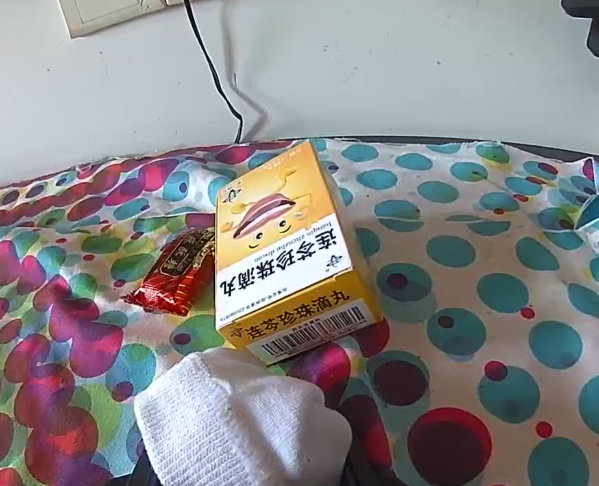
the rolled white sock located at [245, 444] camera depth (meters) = 0.084
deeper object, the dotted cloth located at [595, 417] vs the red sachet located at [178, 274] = red sachet
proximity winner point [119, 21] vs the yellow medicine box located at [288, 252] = yellow medicine box located at [288, 252]
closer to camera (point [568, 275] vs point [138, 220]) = point [568, 275]
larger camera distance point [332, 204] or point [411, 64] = point [411, 64]
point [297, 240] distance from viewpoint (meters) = 0.144
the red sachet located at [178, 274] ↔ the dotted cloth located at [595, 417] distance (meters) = 0.177
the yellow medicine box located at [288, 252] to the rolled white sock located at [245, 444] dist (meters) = 0.072
